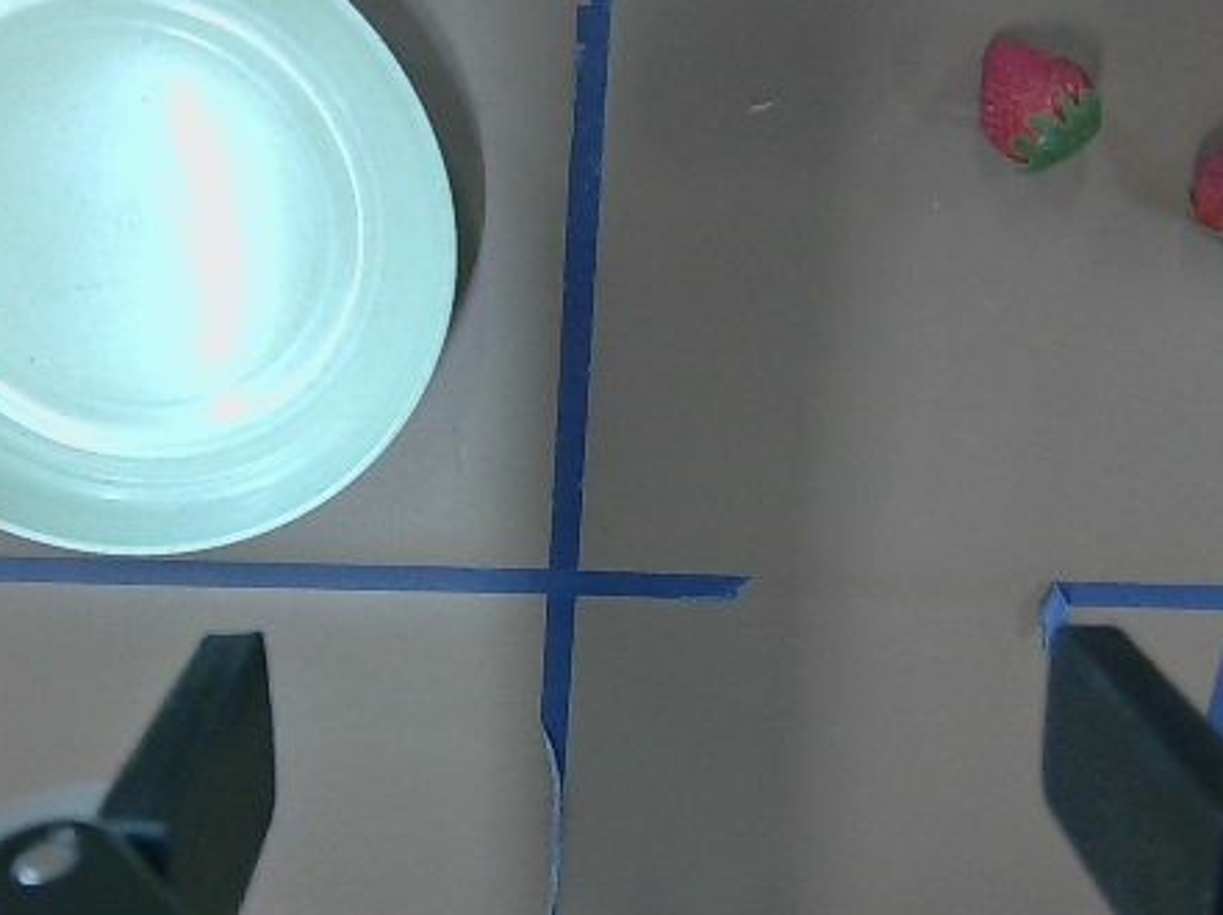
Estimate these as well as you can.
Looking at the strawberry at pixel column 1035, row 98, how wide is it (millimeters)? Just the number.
32
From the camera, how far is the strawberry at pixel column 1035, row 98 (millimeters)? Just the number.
358
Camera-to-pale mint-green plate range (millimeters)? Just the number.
386
